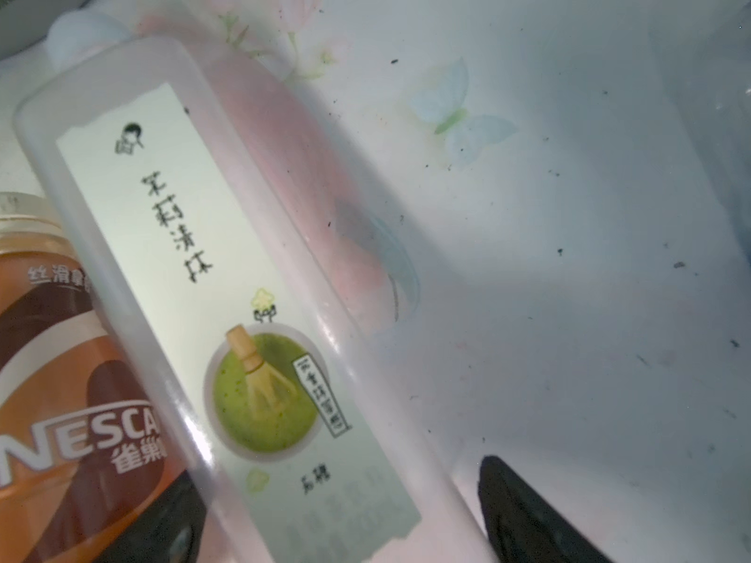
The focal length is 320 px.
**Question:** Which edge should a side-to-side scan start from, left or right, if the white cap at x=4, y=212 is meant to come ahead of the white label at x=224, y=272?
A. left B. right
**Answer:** A

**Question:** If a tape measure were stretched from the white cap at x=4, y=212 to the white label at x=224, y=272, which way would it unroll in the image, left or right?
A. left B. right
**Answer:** B

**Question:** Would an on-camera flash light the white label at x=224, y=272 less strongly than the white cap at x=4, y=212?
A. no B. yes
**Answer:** A

